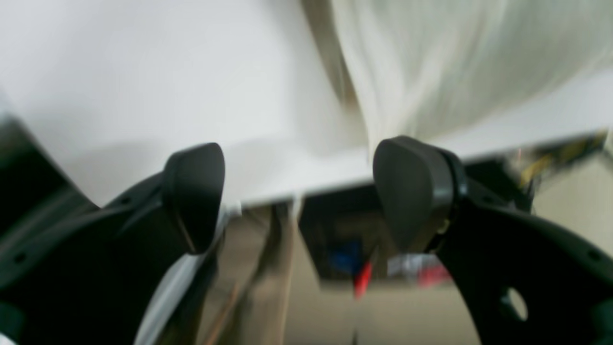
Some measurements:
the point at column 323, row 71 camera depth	15.1cm
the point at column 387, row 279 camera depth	64.7cm
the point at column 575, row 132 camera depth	14.2cm
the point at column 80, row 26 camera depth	16.4cm
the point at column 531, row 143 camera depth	14.9cm
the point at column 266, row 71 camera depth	15.8cm
